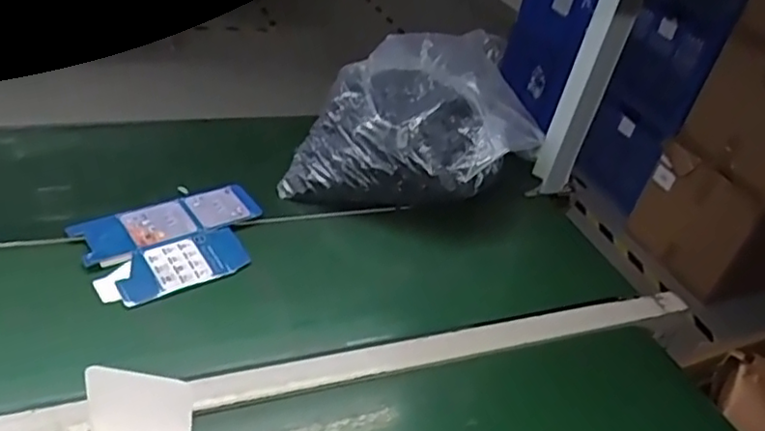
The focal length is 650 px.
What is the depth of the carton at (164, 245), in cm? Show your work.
Edge pixels: (82, 260), (262, 213)
True size ~ 24.1 cm
Size in the image = sqrt((262 - 82)**2 + (260 - 213)**2) = 186 px
Distance = focal length * true size / size in the image = 650 * 24.1 / 186 = 84.2 cm
